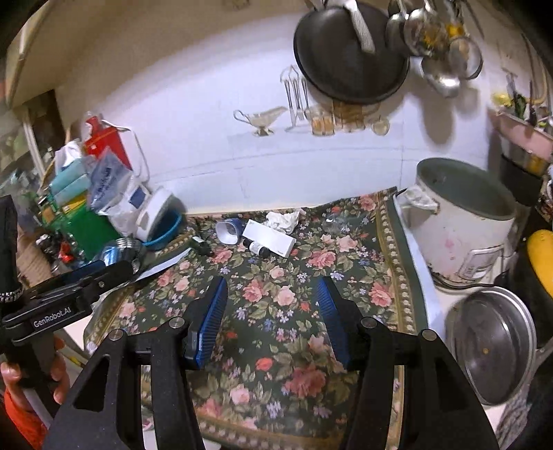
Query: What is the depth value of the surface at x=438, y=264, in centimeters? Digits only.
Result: 29.0
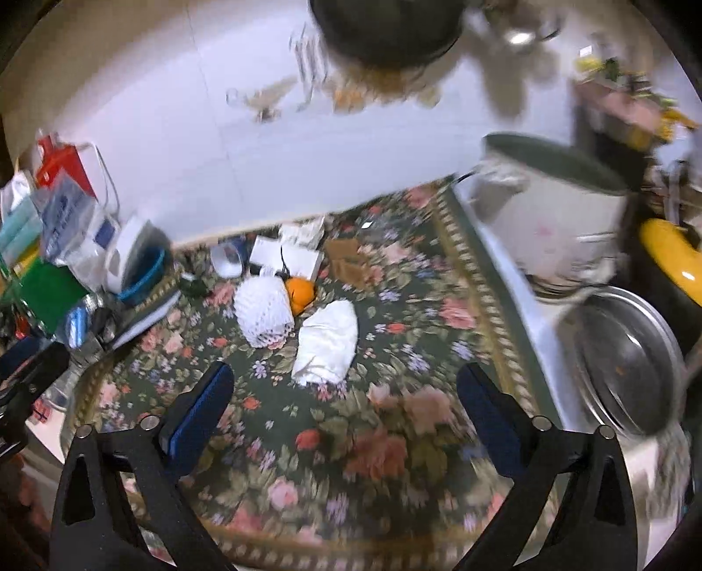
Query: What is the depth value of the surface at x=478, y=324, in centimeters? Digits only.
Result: 31.8
